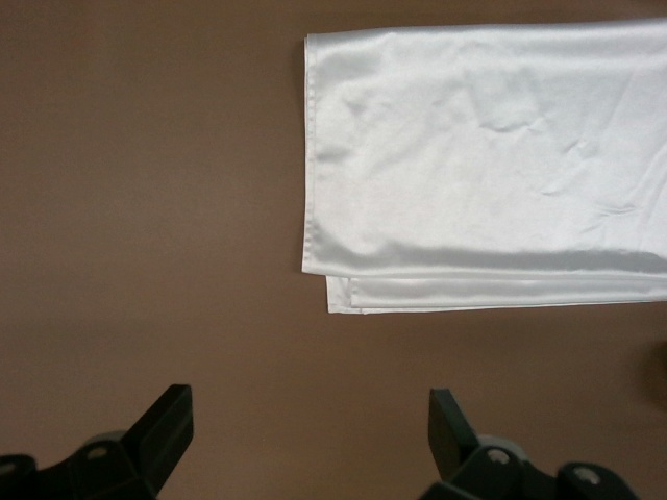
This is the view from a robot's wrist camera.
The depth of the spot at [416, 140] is 52.4 centimeters.
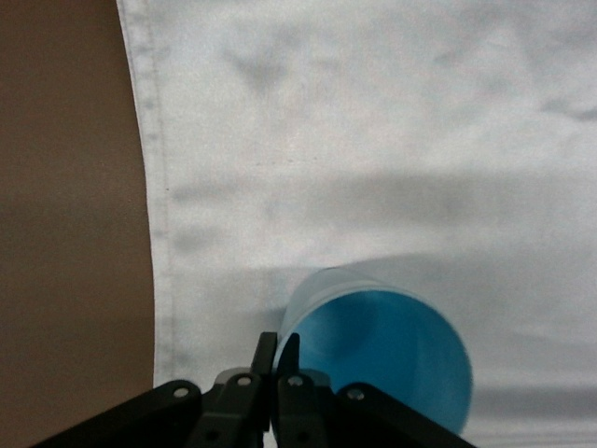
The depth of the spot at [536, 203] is 21.1 centimeters.
